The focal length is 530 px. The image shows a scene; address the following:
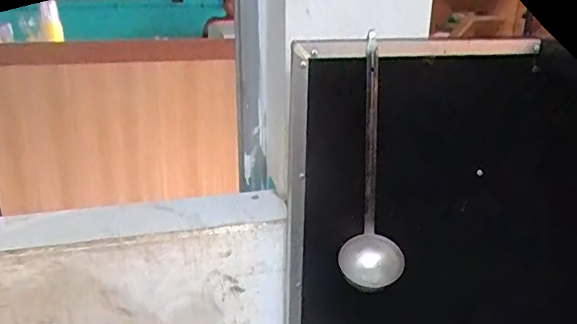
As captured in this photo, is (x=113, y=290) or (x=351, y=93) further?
(x=113, y=290)

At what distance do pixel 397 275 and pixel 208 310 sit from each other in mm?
306

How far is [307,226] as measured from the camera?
75.3cm

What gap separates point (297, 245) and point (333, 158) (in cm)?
14.0

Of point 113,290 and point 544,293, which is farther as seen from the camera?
point 544,293

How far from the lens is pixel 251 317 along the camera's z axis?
0.865m

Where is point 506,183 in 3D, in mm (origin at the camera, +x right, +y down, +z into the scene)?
(334, 33, 814)

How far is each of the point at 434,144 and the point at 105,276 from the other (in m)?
0.509

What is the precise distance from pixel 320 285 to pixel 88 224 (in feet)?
1.195

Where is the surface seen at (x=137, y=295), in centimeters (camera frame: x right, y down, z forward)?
(-22.7, 20.0, 79.7)

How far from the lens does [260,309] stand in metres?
0.862

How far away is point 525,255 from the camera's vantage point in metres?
0.864

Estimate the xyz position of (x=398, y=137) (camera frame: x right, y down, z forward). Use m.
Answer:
(0.151, -0.034, 0.726)

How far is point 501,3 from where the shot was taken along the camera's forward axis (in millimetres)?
857

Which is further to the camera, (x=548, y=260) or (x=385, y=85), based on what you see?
(x=548, y=260)

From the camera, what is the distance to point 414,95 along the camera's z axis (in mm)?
707

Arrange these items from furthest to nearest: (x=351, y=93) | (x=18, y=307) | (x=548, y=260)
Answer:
(x=548, y=260), (x=18, y=307), (x=351, y=93)

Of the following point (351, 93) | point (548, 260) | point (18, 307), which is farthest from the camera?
point (548, 260)

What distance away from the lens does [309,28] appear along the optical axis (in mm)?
730

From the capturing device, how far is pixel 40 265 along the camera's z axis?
2.420 feet

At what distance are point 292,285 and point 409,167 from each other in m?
0.239

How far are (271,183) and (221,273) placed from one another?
196mm

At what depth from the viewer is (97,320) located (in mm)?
801
